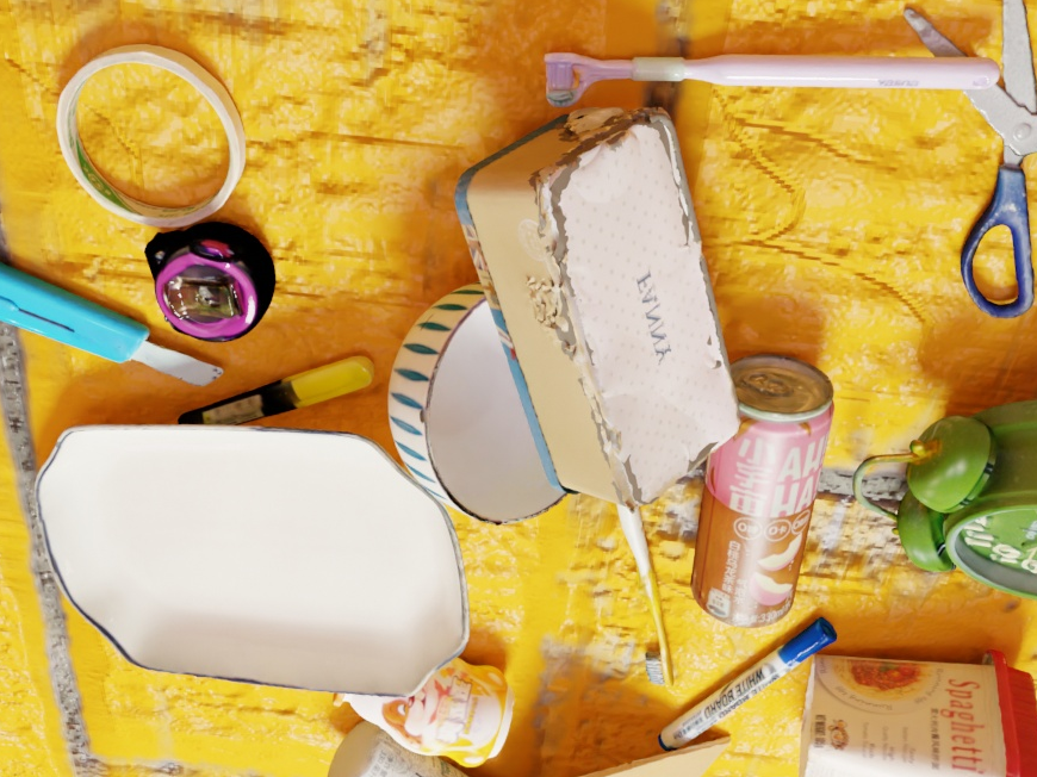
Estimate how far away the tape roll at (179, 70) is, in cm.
51.0
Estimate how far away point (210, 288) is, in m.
0.52
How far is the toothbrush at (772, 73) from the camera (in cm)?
46.6
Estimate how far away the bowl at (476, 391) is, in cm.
53.4
